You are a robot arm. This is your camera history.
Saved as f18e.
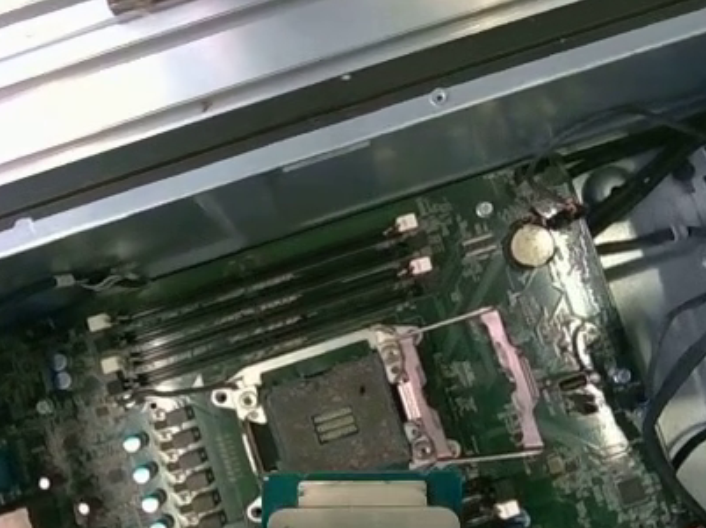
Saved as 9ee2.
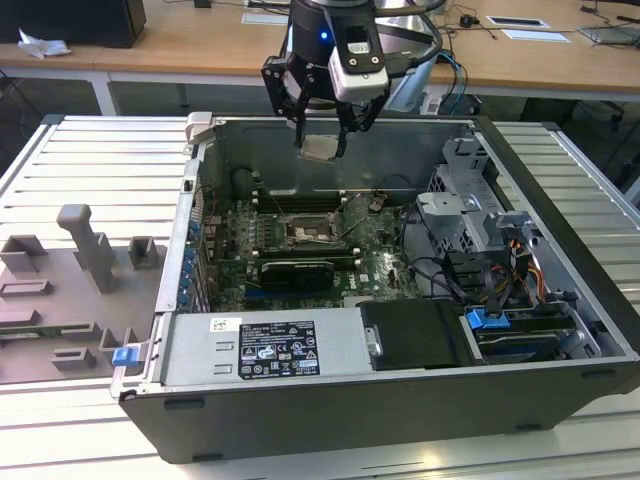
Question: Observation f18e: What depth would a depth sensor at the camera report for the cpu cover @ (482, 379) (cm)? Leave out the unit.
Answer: 32.7

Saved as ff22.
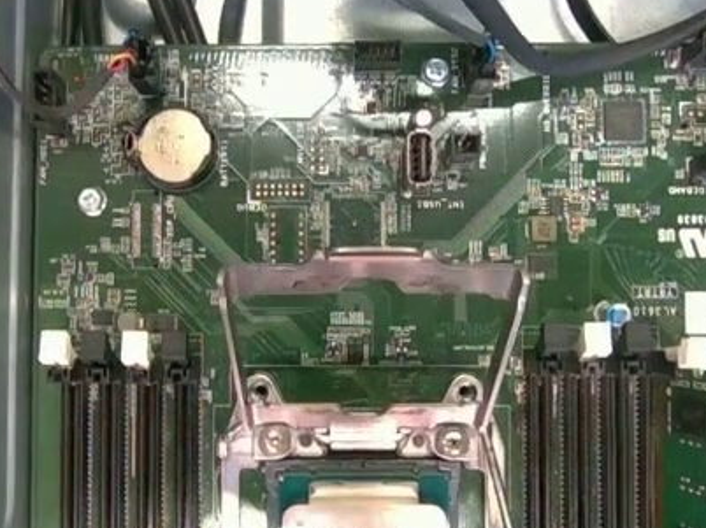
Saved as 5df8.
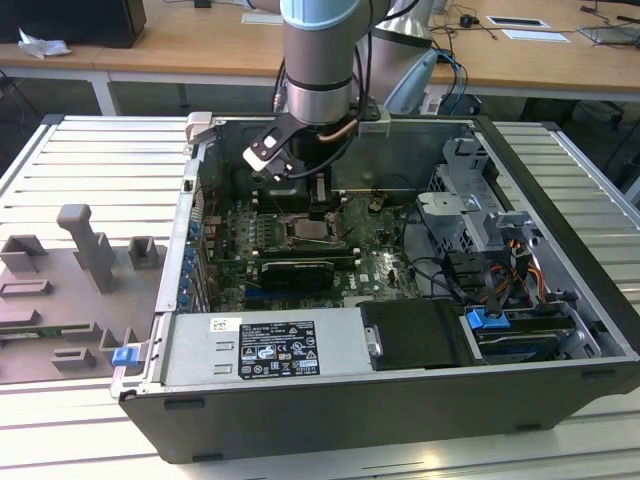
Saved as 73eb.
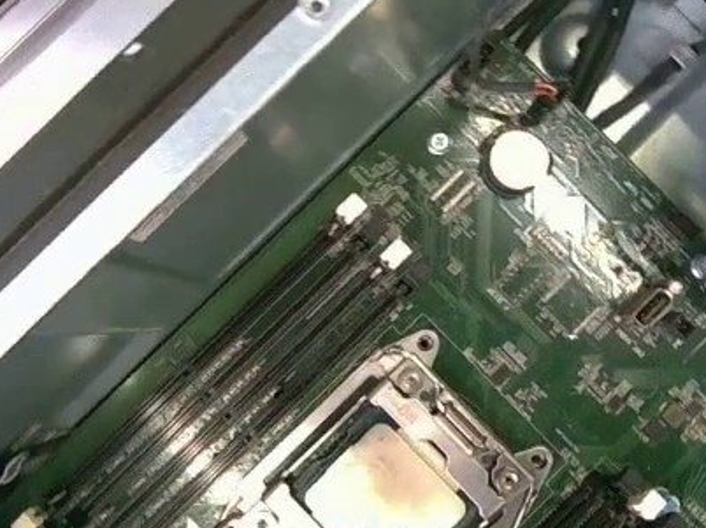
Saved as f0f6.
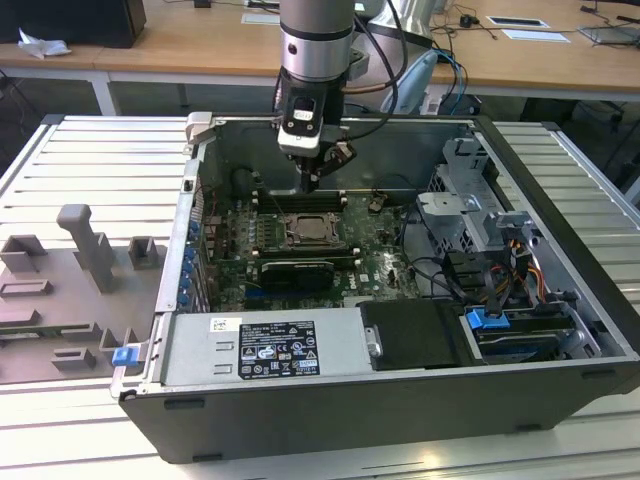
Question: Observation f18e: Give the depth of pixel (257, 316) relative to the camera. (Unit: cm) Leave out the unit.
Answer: 32.6

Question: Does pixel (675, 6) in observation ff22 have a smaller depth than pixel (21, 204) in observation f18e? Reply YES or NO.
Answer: NO

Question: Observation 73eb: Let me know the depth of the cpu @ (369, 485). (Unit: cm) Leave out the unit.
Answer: 22.8

